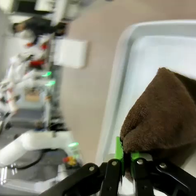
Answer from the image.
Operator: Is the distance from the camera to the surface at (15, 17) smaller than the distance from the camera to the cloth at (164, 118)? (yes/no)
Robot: no
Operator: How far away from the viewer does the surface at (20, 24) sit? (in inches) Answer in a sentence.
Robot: In camera coordinates, the surface at (20, 24) has a depth of 72.8 in.
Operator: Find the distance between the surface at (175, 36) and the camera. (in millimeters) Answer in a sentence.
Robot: The surface at (175, 36) is at a depth of 191 mm.
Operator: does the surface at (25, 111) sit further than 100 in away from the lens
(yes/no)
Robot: yes
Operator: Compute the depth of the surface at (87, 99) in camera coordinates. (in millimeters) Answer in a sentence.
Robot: The surface at (87, 99) appears at a camera distance of 519 mm.
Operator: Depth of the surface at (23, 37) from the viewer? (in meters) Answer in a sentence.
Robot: The surface at (23, 37) sits 4.761 m from the camera.
